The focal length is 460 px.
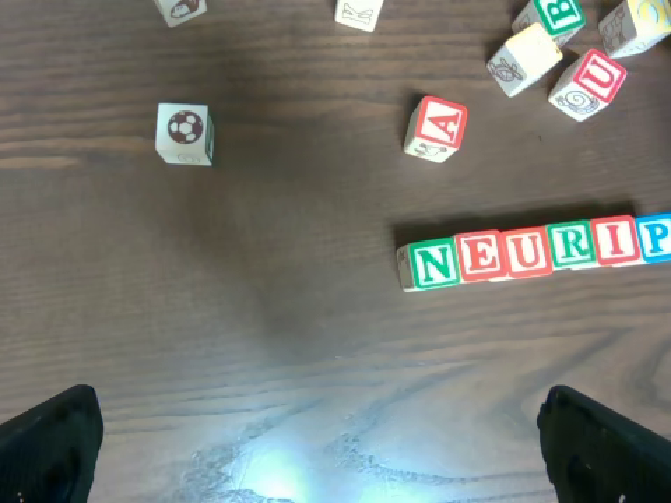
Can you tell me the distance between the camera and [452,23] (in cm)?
33.3

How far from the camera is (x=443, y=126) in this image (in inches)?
11.34

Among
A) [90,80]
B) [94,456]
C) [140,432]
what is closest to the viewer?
[94,456]

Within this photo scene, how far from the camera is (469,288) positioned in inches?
12.24

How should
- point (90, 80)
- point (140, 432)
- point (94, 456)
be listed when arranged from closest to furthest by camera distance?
point (94, 456) < point (140, 432) < point (90, 80)

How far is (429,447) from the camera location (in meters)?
0.295

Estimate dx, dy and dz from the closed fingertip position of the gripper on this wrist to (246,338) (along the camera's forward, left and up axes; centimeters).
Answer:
(19.5, 5.3, -2.2)

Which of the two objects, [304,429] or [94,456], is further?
[304,429]

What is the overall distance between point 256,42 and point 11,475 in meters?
0.304

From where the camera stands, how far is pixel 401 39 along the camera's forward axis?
0.326m

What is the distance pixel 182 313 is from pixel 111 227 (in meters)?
0.073

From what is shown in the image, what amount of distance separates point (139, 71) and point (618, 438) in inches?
12.92

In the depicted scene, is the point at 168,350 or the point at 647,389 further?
the point at 647,389

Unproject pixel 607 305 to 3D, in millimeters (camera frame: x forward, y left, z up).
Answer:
(321, -188, -37)

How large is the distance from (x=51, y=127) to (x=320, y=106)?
0.592 feet

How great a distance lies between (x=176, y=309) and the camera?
287 millimetres

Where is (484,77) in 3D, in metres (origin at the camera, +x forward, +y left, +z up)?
(0.330, -0.107, 0.125)

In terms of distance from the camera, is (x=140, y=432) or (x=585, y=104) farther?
(x=585, y=104)

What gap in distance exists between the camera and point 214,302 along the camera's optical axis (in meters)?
0.290

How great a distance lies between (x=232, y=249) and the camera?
29.5cm

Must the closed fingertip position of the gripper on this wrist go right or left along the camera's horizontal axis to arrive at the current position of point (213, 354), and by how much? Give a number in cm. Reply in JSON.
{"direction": "left", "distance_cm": 7.3}

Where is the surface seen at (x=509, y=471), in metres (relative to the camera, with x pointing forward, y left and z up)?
(0.300, -0.114, -0.144)

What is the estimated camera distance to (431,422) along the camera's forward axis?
297 millimetres

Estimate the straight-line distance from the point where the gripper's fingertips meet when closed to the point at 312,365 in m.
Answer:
0.202

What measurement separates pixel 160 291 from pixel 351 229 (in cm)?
13.1

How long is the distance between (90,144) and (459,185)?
0.251 meters

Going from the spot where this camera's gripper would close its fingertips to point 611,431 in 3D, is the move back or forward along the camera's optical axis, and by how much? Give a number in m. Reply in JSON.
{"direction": "back", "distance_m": 0.022}
